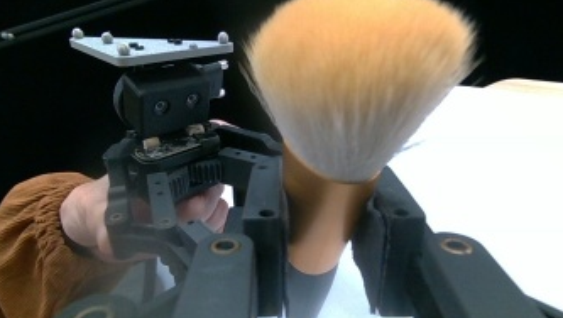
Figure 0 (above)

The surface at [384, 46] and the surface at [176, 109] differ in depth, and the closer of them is the surface at [384, 46].
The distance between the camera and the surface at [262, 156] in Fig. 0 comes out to 20.8 centimeters.
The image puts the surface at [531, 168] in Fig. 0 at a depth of 33.2 centimeters.
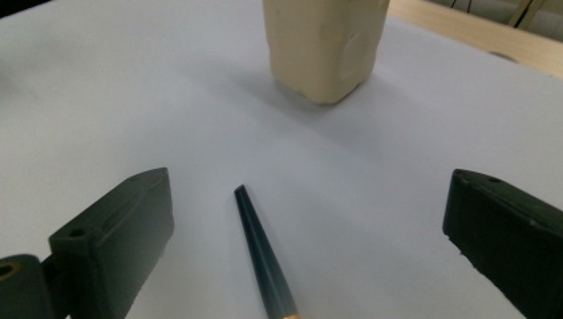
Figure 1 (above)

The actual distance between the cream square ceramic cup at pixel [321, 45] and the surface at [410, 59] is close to 13.9 centimeters.
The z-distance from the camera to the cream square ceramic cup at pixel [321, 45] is 20.7 centimeters.
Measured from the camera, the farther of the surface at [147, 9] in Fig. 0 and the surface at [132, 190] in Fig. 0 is the surface at [147, 9] in Fig. 0.
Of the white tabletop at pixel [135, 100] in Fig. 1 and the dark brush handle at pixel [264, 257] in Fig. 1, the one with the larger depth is the white tabletop.
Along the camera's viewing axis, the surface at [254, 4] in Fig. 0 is 117.4 centimeters out.
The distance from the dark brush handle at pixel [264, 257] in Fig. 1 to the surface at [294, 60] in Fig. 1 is 15.6 centimeters.
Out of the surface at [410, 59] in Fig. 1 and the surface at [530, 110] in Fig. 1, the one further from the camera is the surface at [410, 59] in Fig. 1.
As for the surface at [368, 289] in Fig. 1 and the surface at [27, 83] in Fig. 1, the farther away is the surface at [27, 83] in Fig. 1.
